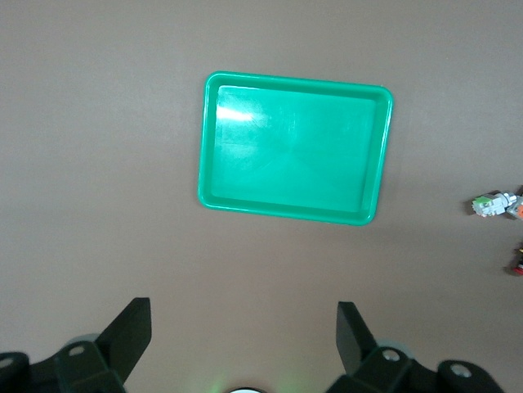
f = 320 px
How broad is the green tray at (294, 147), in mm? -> 335 mm
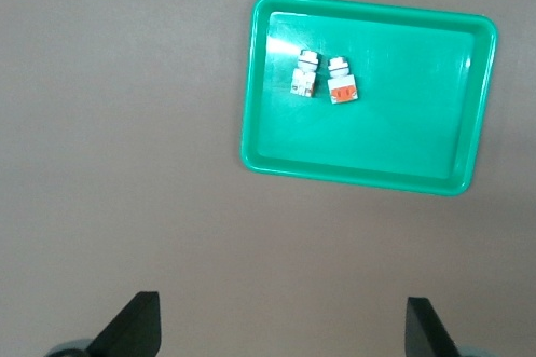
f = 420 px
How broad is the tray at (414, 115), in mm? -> 336 mm
